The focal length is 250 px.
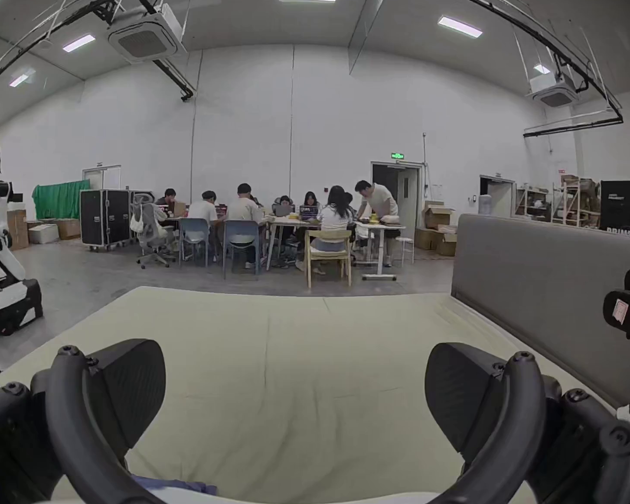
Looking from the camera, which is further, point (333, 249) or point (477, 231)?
point (333, 249)

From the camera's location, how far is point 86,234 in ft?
11.657

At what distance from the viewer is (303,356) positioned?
2.764 feet

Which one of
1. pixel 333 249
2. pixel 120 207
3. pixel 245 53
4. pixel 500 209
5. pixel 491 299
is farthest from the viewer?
pixel 500 209

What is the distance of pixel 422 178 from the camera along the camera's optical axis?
6.082 metres

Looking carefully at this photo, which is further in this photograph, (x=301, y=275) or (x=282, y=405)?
(x=301, y=275)

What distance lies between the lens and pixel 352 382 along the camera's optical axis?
0.710 m

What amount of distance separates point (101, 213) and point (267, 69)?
5.229 meters

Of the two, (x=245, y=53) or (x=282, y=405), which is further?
(x=245, y=53)

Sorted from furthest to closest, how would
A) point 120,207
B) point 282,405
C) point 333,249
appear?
1. point 120,207
2. point 333,249
3. point 282,405

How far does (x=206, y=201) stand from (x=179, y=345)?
9.833 ft

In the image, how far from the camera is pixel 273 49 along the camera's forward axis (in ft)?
16.283

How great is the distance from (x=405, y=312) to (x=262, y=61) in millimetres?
6712

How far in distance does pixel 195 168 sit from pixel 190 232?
3.087 m

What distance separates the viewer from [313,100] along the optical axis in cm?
539.5

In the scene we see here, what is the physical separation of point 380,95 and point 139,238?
641.7 cm

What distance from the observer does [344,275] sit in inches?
141.65

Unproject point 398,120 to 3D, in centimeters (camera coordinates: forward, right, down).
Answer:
(570.8, 227.7, -342.4)

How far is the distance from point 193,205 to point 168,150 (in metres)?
3.338

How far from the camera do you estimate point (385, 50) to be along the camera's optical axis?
199.90 inches

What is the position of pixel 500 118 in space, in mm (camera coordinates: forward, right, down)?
(5966, 6398, -4266)

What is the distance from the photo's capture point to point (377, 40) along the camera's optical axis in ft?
15.268

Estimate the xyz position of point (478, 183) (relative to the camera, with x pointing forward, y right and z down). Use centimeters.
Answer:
(635.9, 508.7, -194.9)
